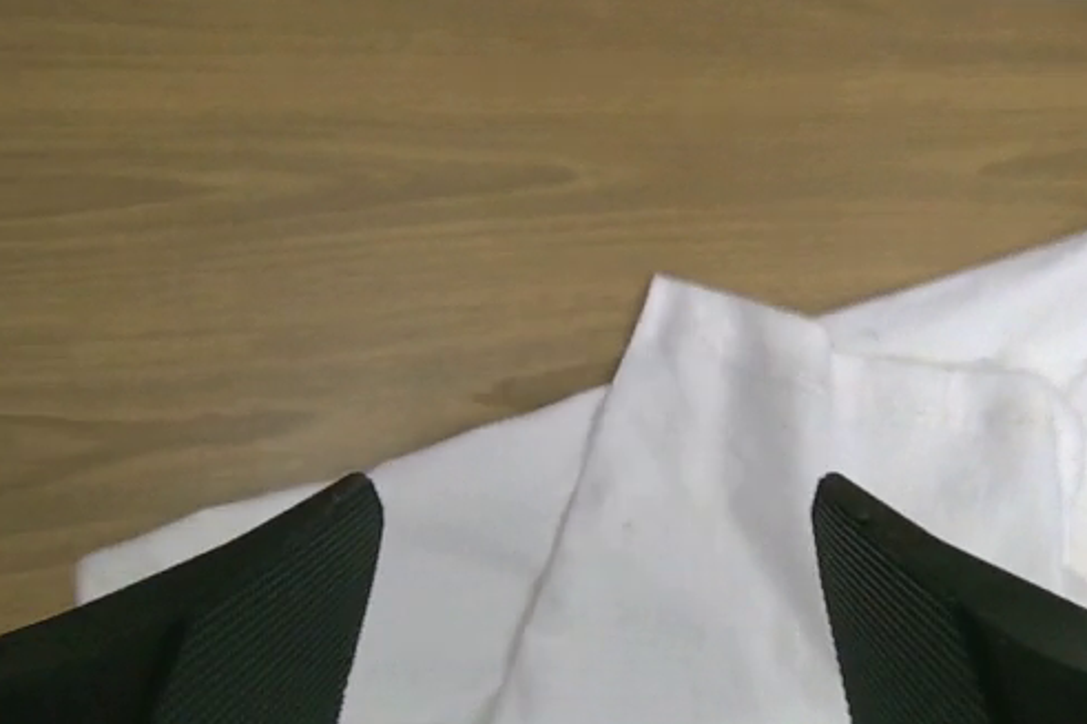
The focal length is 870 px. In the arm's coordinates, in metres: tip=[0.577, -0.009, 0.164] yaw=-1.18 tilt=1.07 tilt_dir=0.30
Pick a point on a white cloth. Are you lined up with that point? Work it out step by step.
White cloth: pixel (594, 718)
Spot straight below the gripper: (547, 523)
Offset right in the picture ≈ 0.016 m
Offset up in the picture ≈ -0.059 m
Picture right, in the arm's axes = (cos(yaw), sin(yaw)) = (cos(-1.18), sin(-1.18)) = (0.381, -0.925)
Picture up, in the arm's axes = (-sin(yaw), cos(yaw)) = (0.925, 0.381)
Move = offset right × picture right + offset up × picture up = 0.016 × (0.381, -0.925) + (-0.059) × (0.925, 0.381) = (-0.048, -0.037) m
New position = tip + move = (0.577, -0.009) + (-0.048, -0.037) = (0.529, -0.046) m
Distance to move = √((-0.048)² + (-0.037)²) = 0.061 m
Lined up (within 0.02 m)? 0.061 ≥ 0.02, so no
